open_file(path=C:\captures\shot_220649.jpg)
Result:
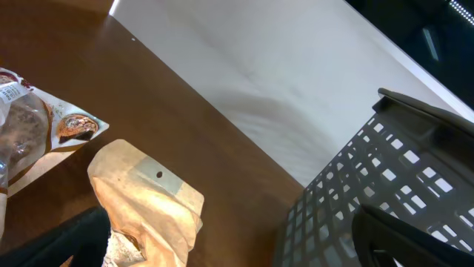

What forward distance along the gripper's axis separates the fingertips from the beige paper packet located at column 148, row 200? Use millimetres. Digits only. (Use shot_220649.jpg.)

123

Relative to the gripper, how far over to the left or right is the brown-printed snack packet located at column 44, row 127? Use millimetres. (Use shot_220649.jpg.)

178 left

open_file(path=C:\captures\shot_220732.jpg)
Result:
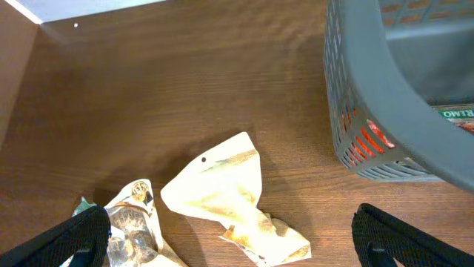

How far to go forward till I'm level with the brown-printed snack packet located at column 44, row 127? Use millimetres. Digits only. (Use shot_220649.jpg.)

129

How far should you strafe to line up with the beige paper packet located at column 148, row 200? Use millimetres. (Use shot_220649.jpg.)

93 left

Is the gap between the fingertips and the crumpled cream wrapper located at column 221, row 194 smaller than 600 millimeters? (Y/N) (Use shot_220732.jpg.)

Y

